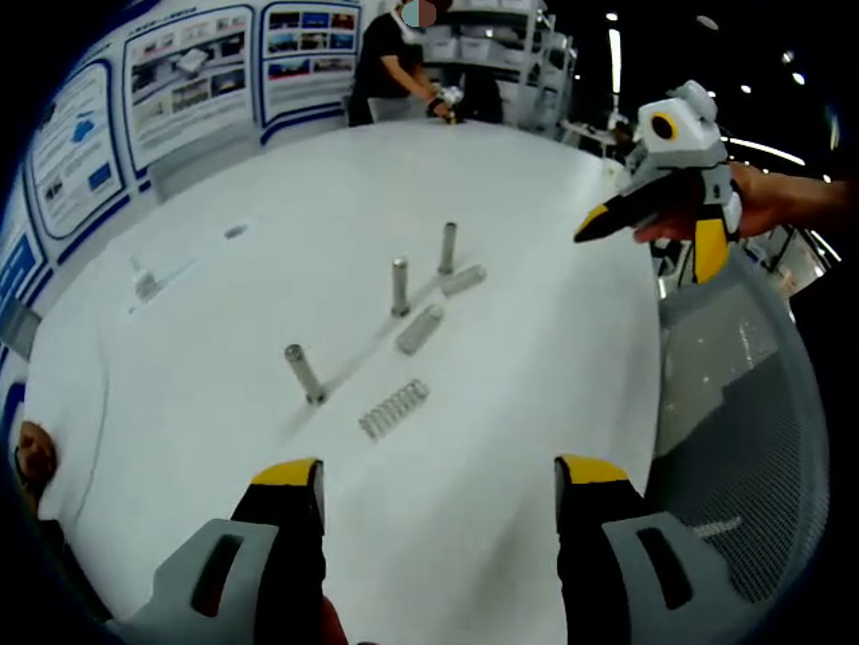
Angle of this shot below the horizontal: 47°
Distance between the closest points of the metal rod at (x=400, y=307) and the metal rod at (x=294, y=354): 9.4 cm
